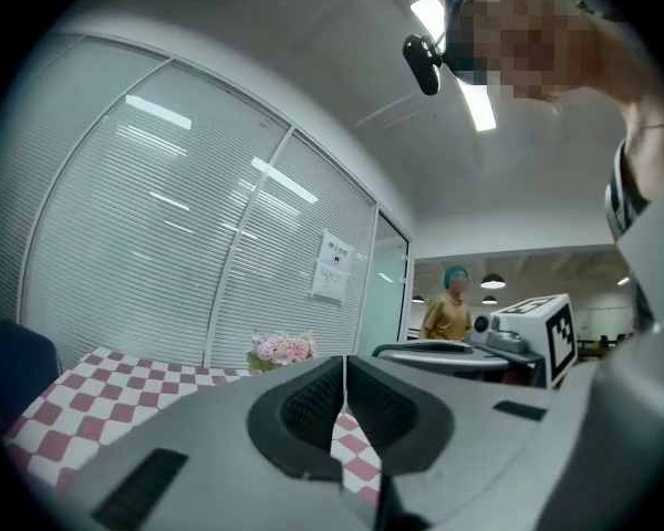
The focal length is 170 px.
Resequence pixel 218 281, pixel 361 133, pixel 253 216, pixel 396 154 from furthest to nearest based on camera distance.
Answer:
pixel 396 154, pixel 361 133, pixel 253 216, pixel 218 281

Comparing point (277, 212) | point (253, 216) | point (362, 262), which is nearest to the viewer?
point (253, 216)

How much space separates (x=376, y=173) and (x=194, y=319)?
83.49 inches

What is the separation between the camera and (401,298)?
2.104m

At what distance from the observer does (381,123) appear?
1.646 metres

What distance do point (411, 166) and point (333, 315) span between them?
8.454ft

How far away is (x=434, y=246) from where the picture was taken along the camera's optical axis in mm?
2132

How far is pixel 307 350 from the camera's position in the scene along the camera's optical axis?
16.51 inches

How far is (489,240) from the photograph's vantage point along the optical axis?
1573mm

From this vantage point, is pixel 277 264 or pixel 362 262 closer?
pixel 277 264

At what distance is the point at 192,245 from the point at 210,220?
153mm

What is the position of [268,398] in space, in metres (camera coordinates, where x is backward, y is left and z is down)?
(-0.056, 0.028, 0.056)

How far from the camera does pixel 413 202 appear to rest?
2.441m

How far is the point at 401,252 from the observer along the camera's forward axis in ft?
7.267

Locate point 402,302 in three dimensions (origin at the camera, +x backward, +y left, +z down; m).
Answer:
(-2.095, -0.948, 0.500)

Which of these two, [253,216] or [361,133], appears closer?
[253,216]

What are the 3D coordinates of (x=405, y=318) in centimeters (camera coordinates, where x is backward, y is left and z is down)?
(-199.7, -96.4, 69.0)

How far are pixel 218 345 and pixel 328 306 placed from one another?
74.2 cm

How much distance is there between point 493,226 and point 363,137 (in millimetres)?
1971

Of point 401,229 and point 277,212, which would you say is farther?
point 401,229

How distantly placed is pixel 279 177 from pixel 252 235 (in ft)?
1.420

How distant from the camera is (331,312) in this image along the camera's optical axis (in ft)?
3.952

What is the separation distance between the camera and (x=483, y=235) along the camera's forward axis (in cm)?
165.7
